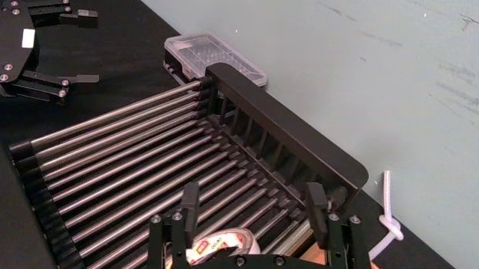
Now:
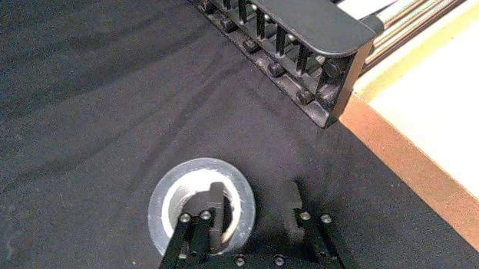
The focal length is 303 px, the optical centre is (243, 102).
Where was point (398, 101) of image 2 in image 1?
out of view
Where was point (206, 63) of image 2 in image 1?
out of view
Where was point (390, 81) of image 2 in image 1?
out of view
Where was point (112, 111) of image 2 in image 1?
out of view
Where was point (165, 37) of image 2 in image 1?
out of view
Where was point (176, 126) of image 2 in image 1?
out of view
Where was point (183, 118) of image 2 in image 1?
out of view
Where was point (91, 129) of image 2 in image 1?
out of view
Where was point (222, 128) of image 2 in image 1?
out of view
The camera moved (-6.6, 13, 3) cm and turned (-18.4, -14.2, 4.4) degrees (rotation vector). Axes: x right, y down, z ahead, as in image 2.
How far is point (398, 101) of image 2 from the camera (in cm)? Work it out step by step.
In image 1: out of view, so can't triangulate
Depth ≈ 22.2 cm
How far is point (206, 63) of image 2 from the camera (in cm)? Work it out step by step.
In image 1: out of view, so can't triangulate
Depth ≈ 25.6 cm
